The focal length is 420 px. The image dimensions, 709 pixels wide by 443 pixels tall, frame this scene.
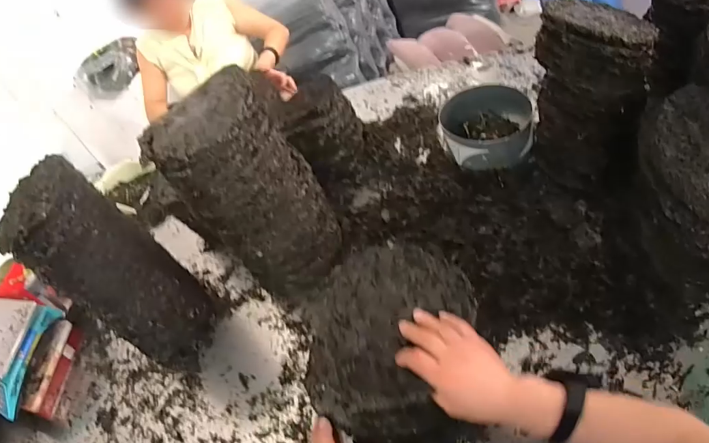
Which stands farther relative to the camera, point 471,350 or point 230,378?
point 230,378

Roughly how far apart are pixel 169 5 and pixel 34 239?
79.9cm

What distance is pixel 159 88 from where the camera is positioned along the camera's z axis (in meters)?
1.265

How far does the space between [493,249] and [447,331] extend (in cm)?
27.1

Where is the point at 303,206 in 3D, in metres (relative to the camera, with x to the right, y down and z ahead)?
(-0.085, -0.024, 0.699)

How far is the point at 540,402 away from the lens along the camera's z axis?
0.352 metres

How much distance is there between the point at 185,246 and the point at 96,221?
0.421 metres

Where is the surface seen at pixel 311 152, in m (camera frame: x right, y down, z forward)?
(-0.092, -0.149, 0.902)

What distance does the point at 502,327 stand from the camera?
1.959 ft

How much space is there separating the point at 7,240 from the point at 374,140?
0.802m

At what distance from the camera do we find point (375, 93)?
1167 millimetres

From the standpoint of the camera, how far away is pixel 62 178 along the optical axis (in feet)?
1.865

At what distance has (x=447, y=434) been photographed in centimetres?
51.1

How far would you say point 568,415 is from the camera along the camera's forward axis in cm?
34.7

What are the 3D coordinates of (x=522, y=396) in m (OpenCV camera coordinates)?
(0.169, 0.168, 0.362)

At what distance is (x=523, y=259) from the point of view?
0.643 meters

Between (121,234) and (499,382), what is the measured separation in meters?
0.649

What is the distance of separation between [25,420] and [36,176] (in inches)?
29.26

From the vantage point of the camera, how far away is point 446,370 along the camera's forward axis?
1.351 feet
